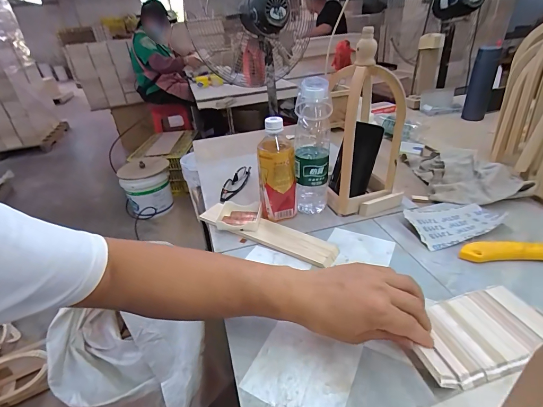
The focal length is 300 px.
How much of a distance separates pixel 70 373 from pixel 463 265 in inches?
31.50

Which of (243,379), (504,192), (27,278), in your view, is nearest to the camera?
(27,278)

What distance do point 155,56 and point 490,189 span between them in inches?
91.74

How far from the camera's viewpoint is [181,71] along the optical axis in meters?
2.426

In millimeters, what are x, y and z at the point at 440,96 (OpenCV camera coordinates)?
(590, -375, 1058)

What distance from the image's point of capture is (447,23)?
51.30 inches

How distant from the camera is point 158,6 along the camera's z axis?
90.27 inches

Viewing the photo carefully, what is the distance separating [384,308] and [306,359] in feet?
0.363

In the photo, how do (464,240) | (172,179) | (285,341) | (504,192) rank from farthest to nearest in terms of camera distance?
(172,179)
(504,192)
(464,240)
(285,341)

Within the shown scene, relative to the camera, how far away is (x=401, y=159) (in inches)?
30.76

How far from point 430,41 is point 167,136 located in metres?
1.817

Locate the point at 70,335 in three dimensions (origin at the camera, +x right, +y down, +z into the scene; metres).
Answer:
(-0.445, 0.291, 0.670)

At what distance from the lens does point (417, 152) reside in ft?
2.646

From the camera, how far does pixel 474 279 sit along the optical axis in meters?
0.425

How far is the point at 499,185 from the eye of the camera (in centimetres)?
56.7

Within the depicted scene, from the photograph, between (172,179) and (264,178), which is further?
(172,179)

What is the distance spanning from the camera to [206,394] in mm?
679

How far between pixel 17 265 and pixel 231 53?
2639 millimetres

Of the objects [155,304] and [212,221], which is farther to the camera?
[212,221]

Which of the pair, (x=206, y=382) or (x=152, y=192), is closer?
(x=206, y=382)

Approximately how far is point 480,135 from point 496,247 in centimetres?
59.5

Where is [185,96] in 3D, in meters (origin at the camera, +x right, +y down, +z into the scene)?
(-0.706, -0.886, 2.500)

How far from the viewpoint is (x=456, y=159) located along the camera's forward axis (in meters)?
0.646
